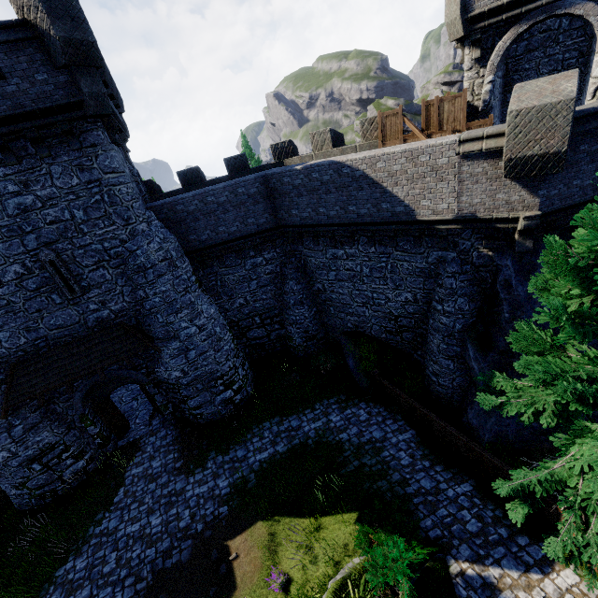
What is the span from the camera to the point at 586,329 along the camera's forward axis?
591 cm

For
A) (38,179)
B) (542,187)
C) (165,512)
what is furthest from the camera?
(165,512)

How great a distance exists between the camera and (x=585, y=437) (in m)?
6.76

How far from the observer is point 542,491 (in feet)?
21.2

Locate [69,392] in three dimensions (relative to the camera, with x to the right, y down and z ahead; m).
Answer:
(-9.57, 3.92, 12.48)

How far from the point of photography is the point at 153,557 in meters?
10.8

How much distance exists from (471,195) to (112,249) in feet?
44.8

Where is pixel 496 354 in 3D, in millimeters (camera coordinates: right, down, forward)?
(7539, 2121, 11406)

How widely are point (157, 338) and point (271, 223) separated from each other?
309 inches

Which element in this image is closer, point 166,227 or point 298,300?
point 166,227

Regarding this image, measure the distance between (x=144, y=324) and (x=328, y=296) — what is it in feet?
30.8

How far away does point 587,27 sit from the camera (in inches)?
475

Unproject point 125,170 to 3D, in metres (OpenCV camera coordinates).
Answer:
(-7.11, -5.27, 12.27)

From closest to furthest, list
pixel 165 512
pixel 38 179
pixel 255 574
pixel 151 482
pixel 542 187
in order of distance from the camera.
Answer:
pixel 542 187 < pixel 255 574 < pixel 38 179 < pixel 165 512 < pixel 151 482

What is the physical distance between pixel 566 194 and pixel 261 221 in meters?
11.8

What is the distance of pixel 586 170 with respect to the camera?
8.83 metres

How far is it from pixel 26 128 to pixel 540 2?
675 inches

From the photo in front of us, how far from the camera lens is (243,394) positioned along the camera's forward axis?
1631 cm

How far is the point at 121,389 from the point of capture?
19.9 meters

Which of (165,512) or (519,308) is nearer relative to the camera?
(519,308)

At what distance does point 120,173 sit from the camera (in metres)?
11.5

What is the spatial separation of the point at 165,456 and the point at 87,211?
1147cm

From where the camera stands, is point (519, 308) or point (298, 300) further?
point (298, 300)
